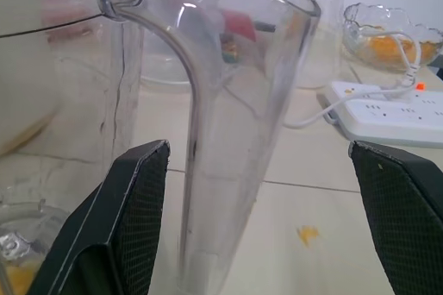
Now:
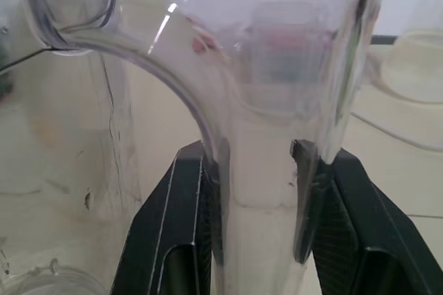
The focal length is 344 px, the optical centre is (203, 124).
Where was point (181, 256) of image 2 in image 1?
on the gripper
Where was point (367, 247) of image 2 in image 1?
on the gripper
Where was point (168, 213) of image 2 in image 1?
on the gripper
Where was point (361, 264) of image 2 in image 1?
on the gripper
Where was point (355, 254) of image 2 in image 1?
on the gripper
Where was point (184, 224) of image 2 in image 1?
on the gripper
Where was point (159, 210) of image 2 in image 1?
on the gripper
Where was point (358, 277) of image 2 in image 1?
on the gripper
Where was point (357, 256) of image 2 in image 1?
on the gripper
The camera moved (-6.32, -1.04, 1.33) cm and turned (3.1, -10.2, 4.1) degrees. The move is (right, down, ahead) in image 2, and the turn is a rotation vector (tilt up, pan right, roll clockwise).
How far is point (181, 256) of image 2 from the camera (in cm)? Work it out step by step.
Match in image 1: it moves with the camera, so can't triangulate
Depth ≈ 5.8 cm
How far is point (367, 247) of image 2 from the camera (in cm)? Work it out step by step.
Match in image 1: it moves with the camera, so can't triangulate
Depth ≈ 5.8 cm
